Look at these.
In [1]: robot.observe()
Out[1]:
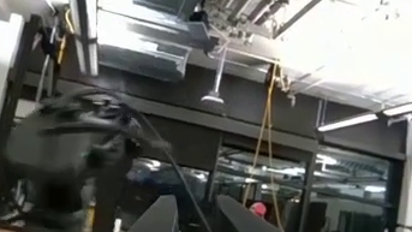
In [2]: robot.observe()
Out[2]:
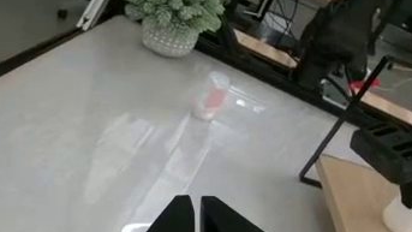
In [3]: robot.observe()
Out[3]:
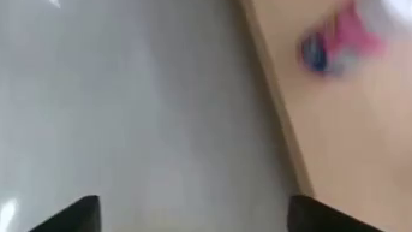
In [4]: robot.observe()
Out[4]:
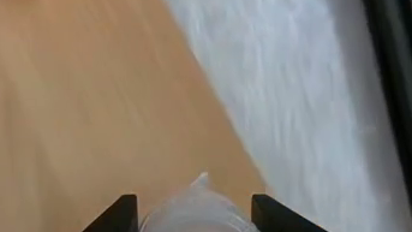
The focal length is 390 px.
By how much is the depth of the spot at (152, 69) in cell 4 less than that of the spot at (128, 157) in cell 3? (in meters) 0.11
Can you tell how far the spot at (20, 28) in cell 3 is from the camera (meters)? 0.28
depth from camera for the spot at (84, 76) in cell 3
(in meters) 0.28
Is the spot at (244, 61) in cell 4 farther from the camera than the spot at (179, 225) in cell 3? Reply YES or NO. NO
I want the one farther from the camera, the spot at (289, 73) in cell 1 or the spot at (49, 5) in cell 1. spot at (289, 73) in cell 1
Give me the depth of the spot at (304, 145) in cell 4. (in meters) 0.21
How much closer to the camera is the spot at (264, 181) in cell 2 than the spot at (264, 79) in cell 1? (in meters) 4.47
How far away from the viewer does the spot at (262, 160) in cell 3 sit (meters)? 0.31
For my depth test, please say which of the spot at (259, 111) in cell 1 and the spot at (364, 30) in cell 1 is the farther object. spot at (259, 111) in cell 1
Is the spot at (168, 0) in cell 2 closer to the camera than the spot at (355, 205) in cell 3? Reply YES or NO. NO
